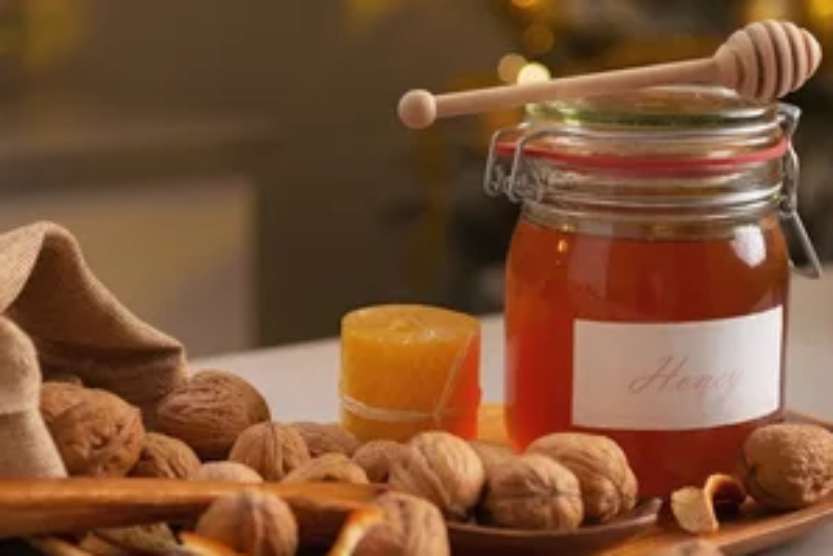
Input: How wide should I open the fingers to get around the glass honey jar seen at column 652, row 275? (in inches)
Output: I'd put it at 4.7 inches.
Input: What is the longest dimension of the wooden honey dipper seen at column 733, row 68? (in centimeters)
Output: Around 16.1 centimeters long.
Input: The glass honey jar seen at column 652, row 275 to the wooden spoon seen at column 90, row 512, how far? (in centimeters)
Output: Close to 24.0 centimeters.
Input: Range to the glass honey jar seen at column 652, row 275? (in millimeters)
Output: It's 1231 millimeters away.
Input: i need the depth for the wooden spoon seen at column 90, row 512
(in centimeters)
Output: 116.2 centimeters from the camera.
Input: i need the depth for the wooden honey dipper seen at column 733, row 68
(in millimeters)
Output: Roughly 1207 millimeters from the viewpoint.
